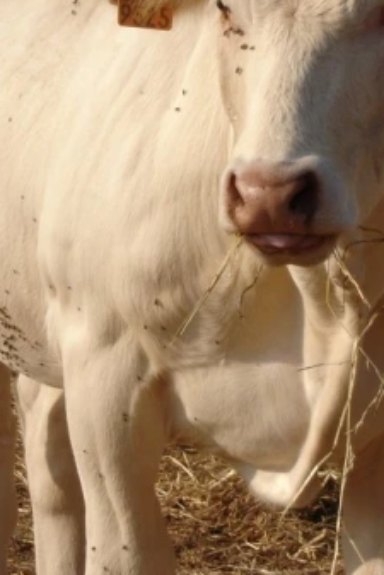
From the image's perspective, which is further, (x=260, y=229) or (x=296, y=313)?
(x=296, y=313)

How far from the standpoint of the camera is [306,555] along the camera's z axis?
4.97m

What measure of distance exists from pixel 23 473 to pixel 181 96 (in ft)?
7.67

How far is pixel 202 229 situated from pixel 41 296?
657mm

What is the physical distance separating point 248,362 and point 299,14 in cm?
73

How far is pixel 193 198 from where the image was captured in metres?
3.24

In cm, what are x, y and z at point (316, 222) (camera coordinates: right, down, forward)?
(19, -10, 269)

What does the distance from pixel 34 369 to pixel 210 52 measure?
1.01 m

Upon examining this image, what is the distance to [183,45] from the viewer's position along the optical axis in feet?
11.4

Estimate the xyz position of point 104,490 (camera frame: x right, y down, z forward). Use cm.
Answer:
(-17, 40, 352)

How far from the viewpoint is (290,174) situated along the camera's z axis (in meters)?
2.67

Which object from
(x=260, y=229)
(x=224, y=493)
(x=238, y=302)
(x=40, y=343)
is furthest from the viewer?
(x=224, y=493)

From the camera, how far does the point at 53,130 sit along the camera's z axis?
147 inches

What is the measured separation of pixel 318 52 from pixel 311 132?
0.16 meters

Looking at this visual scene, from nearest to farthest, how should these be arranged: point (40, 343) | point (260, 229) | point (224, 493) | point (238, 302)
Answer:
point (260, 229) → point (238, 302) → point (40, 343) → point (224, 493)

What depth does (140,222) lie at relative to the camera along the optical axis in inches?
130

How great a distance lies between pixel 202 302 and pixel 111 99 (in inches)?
21.7

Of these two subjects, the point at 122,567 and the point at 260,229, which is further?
the point at 122,567

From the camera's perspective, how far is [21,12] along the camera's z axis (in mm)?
4091

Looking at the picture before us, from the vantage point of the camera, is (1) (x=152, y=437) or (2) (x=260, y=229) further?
(1) (x=152, y=437)

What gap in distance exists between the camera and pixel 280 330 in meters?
3.30

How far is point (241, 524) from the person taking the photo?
5114 millimetres

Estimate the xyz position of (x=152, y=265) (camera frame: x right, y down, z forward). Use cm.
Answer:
(-7, -4, 328)
